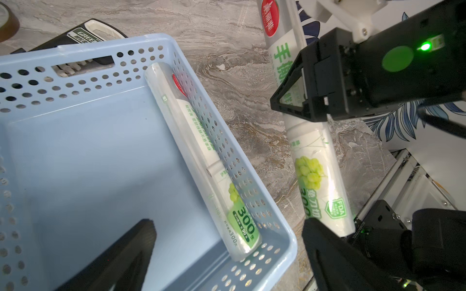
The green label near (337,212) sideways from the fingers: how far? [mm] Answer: Right: 117 mm
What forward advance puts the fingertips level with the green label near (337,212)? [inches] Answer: Approximately 2.4 in
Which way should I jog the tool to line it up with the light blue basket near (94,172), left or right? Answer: Left
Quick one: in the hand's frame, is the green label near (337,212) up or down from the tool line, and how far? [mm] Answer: Down: 60 mm
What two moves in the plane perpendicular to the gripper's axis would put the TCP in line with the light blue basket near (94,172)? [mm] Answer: Left: 185 mm, down: 52 mm
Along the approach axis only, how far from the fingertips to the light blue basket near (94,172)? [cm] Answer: Approximately 11.7 cm
